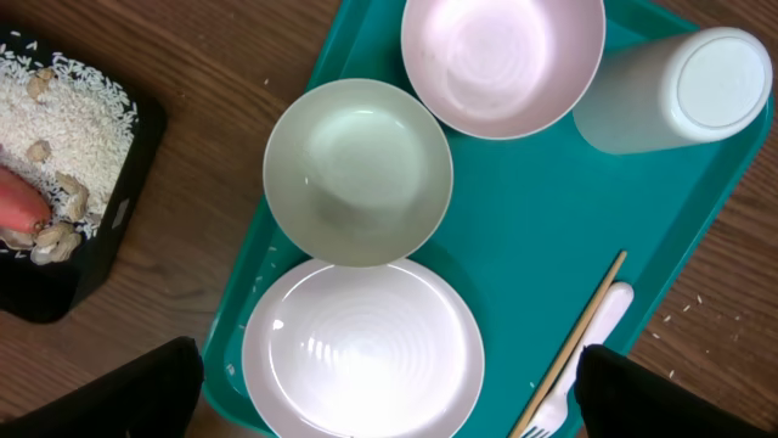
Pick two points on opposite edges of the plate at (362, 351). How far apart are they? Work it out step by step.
Real size ≈ 18.3 cm
Edges: (242, 348), (483, 348)
Apparent size = 483 - 242 = 241 px
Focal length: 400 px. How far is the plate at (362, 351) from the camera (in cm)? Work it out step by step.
Distance from the camera = focal length * real size / apparent size = 400 * 18.3 / 241 = 30.4 cm
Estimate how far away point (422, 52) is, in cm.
26.1
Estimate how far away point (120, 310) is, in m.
0.320
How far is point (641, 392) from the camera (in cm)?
7.2
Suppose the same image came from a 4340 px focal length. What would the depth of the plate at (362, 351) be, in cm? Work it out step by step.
Distance from the camera = focal length * real size / apparent size = 4340 * 18.3 / 241 = 329.6 cm
